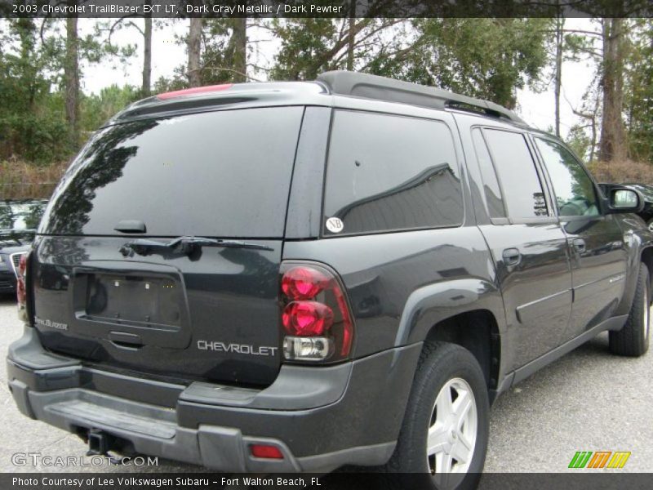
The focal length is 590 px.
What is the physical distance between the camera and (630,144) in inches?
1107

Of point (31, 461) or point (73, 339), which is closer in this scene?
point (73, 339)

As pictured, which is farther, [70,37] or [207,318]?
[70,37]

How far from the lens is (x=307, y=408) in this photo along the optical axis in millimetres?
2115

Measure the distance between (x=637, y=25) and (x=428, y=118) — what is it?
25.4m

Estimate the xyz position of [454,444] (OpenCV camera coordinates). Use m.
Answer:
(0.58, 0.91, 2.71)

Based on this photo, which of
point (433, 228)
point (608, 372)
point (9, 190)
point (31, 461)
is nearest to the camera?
point (433, 228)

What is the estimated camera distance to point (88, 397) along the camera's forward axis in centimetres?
262

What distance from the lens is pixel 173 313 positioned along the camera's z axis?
2.42 metres

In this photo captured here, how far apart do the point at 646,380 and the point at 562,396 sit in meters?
0.83

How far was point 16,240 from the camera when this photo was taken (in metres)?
8.52

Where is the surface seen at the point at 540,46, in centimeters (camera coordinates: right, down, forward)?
(674, -622, 1864)

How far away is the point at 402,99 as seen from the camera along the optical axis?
9.72 feet

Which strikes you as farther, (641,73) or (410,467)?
(641,73)

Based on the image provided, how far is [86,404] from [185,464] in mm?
564

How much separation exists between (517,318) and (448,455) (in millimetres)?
881

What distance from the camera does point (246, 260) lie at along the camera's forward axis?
7.43ft

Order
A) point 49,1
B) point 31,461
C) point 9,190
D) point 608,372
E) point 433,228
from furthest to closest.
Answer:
1. point 49,1
2. point 9,190
3. point 608,372
4. point 31,461
5. point 433,228

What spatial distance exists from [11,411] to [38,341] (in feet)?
5.24

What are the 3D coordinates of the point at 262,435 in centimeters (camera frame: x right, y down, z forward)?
(-23, 69, 213)

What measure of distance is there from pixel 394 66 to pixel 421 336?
1602 cm

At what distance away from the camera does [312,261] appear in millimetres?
2176

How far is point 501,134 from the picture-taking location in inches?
141
